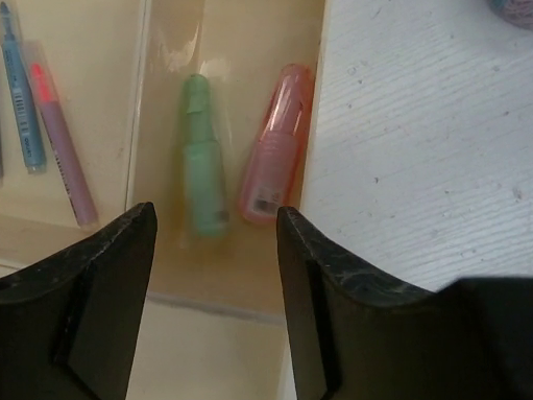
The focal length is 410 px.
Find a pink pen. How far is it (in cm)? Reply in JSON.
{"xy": [61, 145], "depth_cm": 24.2}
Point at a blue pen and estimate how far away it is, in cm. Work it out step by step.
Pixel: (21, 97)
Edges: (2, 0), (37, 173)
Span in pixels = sqrt((37 - 2)**2 + (173 - 0)**2) = 177 px
Actual span ~ 10.8 cm
Depth = focal length * actual span / span in pixels = 410 * 10.8 / 177 = 25.0 cm
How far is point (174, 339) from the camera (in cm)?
24.5
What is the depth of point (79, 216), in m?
0.24
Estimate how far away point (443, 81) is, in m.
0.21
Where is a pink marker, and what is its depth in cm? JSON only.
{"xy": [273, 158], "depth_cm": 21.3}
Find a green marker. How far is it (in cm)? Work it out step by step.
Pixel: (203, 164)
Edges: (193, 75), (209, 236)
Span in pixels = sqrt((209 - 193)**2 + (236 - 75)**2) = 162 px
Actual span ~ 8.9 cm
Depth = focal length * actual span / span in pixels = 410 * 8.9 / 162 = 22.5 cm
